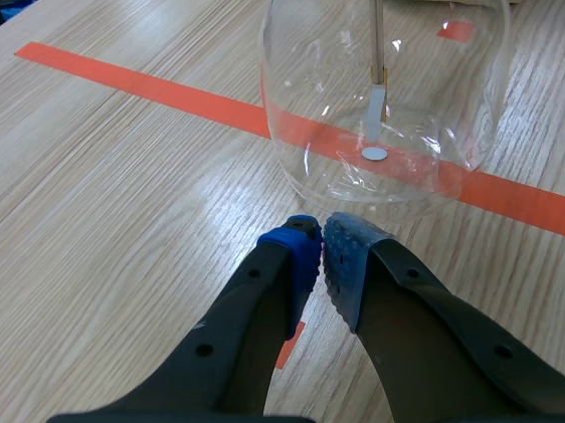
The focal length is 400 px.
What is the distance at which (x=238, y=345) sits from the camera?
6.9 cm

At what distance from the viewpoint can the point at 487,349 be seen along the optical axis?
2.57 inches

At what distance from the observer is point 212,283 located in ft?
0.58

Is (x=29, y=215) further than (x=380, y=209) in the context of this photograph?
Yes

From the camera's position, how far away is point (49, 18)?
357mm

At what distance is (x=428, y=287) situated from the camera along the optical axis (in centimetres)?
8.4

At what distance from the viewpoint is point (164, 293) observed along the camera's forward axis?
0.18 meters

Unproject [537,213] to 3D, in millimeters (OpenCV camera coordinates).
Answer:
(108, 1, 163)

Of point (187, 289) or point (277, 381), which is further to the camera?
point (187, 289)

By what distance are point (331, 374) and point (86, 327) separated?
111 millimetres

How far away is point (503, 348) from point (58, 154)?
260 millimetres

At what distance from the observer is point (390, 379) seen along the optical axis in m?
0.10

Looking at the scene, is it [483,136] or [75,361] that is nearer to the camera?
[75,361]

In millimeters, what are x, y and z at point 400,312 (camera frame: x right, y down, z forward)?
(26, 23, 87)

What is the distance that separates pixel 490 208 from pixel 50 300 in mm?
207

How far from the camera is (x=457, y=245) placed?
0.534 ft

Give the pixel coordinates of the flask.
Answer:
(308, 98)

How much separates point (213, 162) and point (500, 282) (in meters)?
0.15
